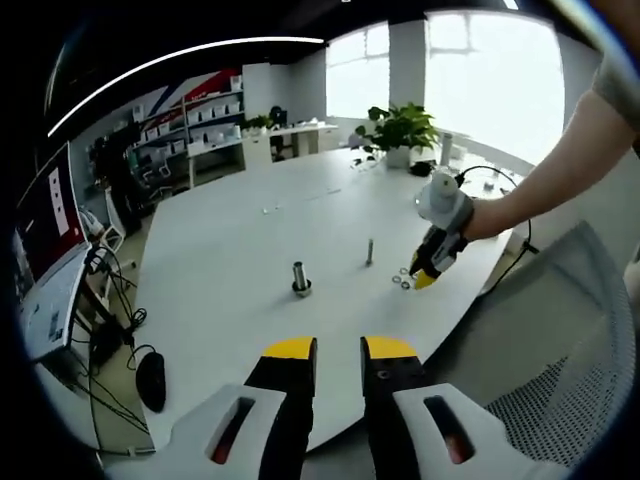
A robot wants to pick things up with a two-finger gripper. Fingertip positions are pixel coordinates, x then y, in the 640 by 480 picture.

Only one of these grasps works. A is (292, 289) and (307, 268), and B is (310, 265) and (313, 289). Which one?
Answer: A

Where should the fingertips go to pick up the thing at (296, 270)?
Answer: [[289, 279], [310, 277]]

